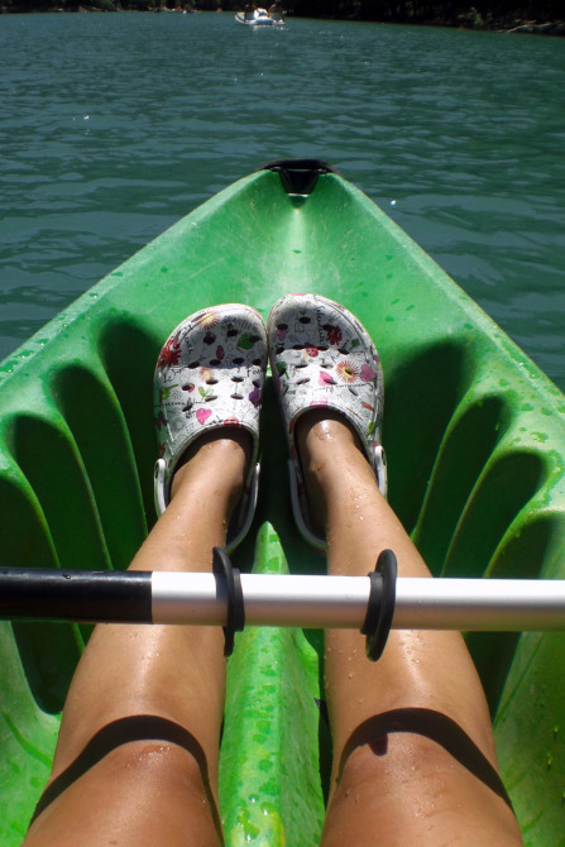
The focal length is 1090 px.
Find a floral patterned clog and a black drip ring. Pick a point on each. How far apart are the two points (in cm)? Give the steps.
Floral patterned clog: pixel (325, 381), depth ~ 98.6 cm
Black drip ring: pixel (231, 597), depth ~ 63.1 cm
Difference in the image plane ~ 15.5 cm
Depth difference = 98.6 - 63.1 = 35.5 cm
Total distance = sqrt(difference in the image plane**2 + depth difference**2) = sqrt(15.5**2 + 35.5**2) = 38.7 cm
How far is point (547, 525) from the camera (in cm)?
77.7
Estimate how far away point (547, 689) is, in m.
0.723
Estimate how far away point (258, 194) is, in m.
1.283
